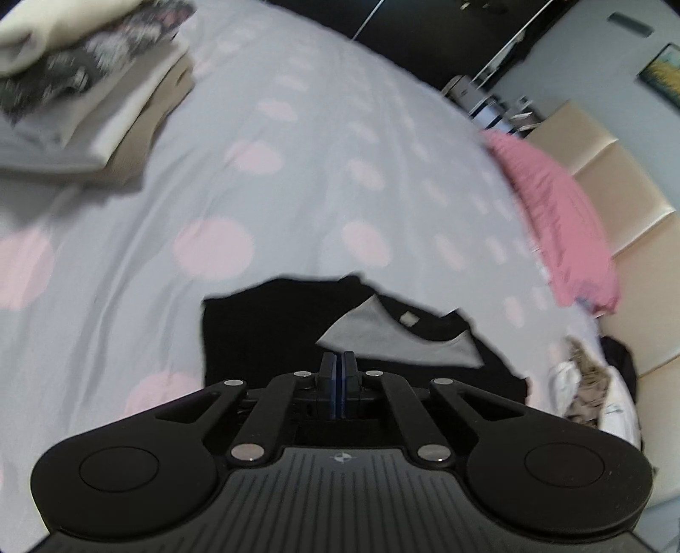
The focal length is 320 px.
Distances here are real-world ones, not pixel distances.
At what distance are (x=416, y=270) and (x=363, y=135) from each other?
294mm

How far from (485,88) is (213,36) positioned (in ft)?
7.305

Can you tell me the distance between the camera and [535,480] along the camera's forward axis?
45mm

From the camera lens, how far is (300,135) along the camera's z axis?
0.434 metres

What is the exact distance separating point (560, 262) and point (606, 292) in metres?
0.284

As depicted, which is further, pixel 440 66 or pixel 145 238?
pixel 440 66

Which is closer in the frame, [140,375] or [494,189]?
[140,375]

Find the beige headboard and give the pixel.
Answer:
(616, 179)

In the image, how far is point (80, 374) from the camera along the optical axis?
156 mm

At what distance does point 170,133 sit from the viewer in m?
0.299

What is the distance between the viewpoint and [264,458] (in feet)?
0.188

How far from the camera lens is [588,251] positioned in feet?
2.559

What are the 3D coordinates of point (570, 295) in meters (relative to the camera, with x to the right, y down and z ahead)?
(0.663, 0.031, 0.756)

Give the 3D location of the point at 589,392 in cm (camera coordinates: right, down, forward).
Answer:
(47.0, 20.4, 44.4)

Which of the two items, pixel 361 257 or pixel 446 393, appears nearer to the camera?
pixel 446 393

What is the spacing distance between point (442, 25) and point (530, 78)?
710 mm

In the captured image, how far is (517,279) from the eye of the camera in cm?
60.9

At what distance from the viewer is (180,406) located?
0.251 feet
